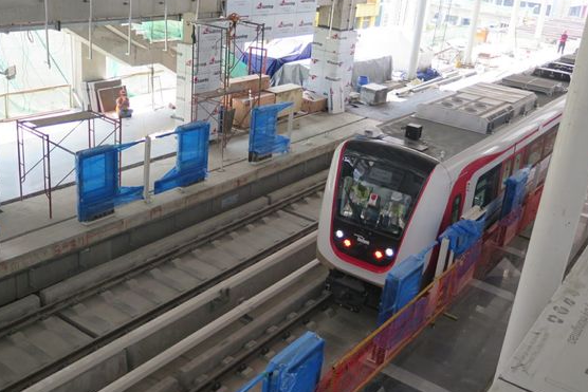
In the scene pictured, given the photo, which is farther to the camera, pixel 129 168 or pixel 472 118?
pixel 129 168

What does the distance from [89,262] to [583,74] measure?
8.90 meters

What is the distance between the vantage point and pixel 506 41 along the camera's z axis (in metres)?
36.1

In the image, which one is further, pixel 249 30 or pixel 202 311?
pixel 249 30

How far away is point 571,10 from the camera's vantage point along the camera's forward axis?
41.8 m

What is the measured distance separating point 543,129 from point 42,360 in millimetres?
10498

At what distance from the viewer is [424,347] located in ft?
34.8

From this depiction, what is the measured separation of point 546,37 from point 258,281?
110 ft

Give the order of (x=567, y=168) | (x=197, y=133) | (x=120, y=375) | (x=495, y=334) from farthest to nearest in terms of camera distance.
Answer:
(x=197, y=133), (x=495, y=334), (x=120, y=375), (x=567, y=168)

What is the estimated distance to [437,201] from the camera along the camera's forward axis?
1022 cm

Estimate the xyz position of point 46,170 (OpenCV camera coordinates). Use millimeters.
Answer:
(-5362, -549, 14796)

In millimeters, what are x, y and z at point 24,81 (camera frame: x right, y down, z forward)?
(-7549, -3204, 19192)

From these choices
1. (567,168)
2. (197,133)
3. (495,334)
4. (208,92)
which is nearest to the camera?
(567,168)

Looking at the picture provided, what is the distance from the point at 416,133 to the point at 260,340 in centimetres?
415

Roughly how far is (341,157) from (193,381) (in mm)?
4014

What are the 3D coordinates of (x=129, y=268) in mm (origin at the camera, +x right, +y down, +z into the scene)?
(-2926, 1298, 12179)

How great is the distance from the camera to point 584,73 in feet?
22.0

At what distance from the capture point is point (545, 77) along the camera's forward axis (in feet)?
59.3

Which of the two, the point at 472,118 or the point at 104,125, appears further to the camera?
the point at 104,125

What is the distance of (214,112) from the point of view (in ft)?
56.3

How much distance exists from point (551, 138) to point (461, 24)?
2606 centimetres

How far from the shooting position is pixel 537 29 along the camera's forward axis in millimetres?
37677

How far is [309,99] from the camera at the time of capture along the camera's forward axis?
2121 cm
